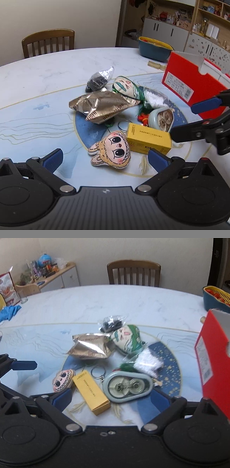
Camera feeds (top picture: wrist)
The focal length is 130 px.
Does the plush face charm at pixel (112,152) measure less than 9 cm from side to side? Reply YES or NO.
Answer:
YES.
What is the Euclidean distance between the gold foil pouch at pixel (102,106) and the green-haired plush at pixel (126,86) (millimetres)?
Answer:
About 83 mm apart.
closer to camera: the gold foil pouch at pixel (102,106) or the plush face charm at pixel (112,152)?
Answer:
The plush face charm is nearer.
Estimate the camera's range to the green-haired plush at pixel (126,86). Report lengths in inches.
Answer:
I'd say 10.2 in.
